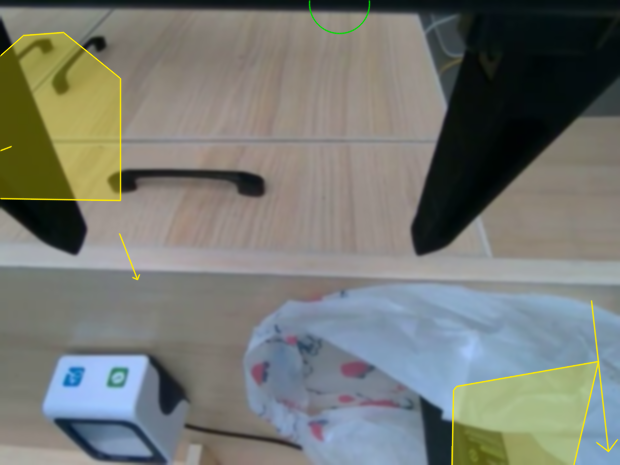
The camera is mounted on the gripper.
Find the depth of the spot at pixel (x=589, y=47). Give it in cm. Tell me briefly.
About 6.7 centimetres.
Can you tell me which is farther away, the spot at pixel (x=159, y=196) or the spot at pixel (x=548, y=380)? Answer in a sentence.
It's the spot at pixel (x=159, y=196).
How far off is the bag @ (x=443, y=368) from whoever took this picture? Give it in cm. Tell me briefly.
22.5 centimetres.
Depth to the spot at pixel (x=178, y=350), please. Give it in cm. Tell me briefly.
Looks like 36.1 centimetres.
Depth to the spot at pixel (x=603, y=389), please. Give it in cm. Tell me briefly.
Estimated at 23.2 centimetres.
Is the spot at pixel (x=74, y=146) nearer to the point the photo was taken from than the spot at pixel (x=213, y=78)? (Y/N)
Y
